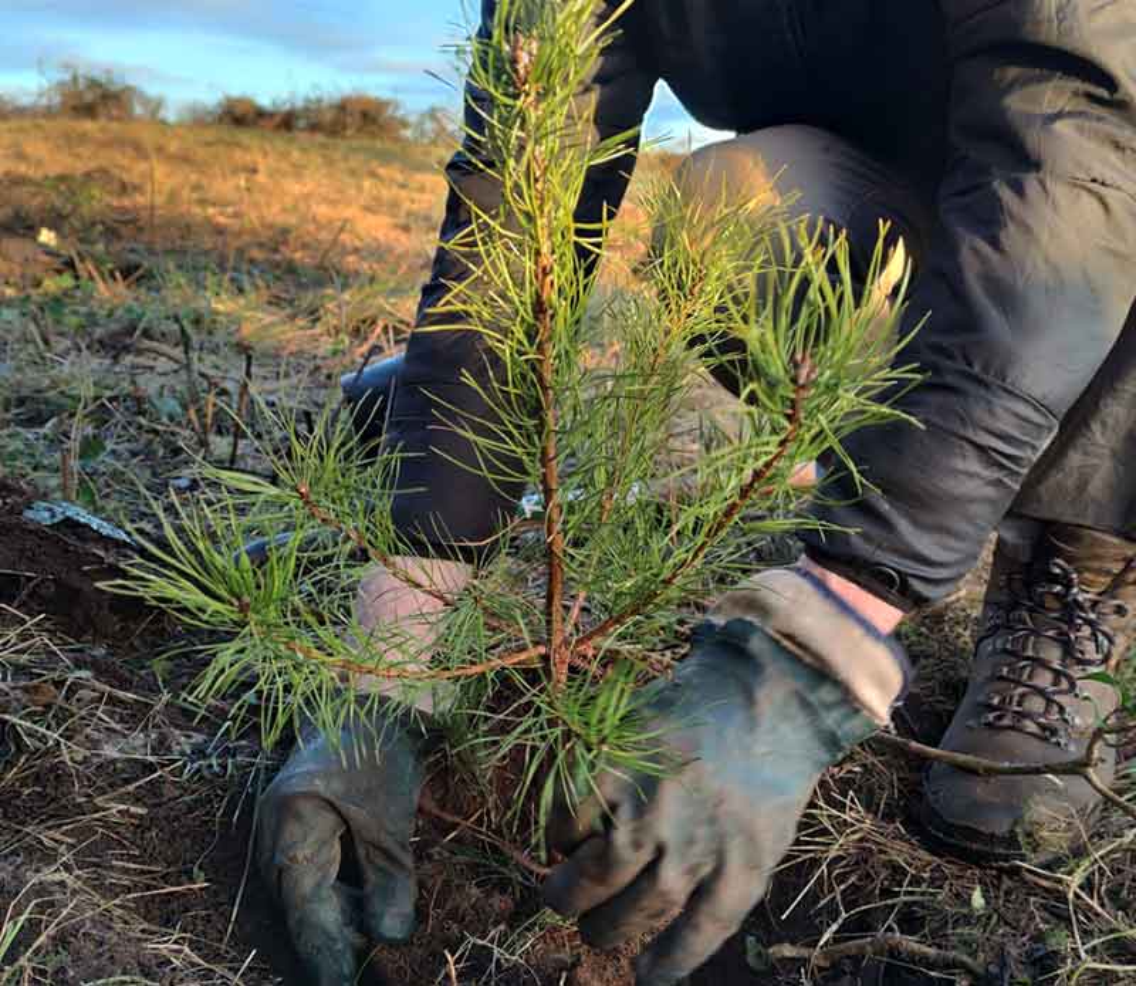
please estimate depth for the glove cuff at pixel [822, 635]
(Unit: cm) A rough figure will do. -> It's roughly 90 centimetres from the lens.
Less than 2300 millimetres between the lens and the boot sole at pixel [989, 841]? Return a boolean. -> true
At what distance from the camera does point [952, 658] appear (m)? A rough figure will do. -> Point [952, 658] sits about 1.30 metres away.
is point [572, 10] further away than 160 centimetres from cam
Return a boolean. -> false
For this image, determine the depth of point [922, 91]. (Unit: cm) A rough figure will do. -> It's roughly 118 centimetres from the lens.
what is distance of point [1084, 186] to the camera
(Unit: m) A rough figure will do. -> About 0.95 metres from the camera.
